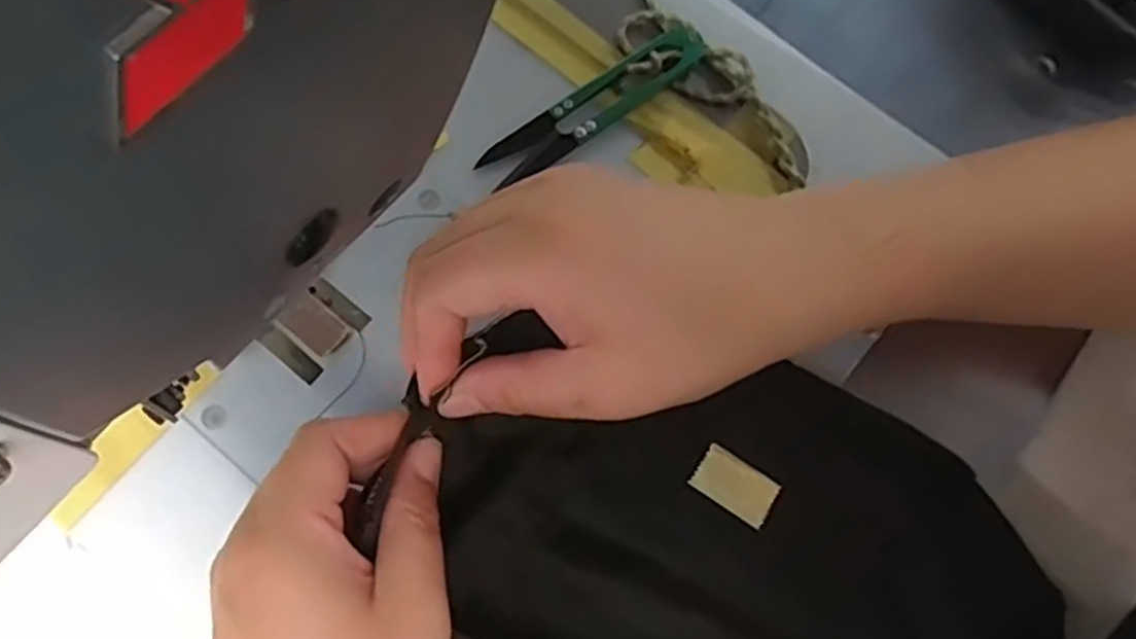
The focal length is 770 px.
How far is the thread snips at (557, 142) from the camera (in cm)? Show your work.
Edges: (493, 190), (707, 47)
Physical size ≈ 10.5 cm
Apparent size = √((707 - 493)² + (190 - 47)²) = 257 px
Distance = focal length · physical size / apparent size = 770 · 10.5 / 257 = 31.5 cm
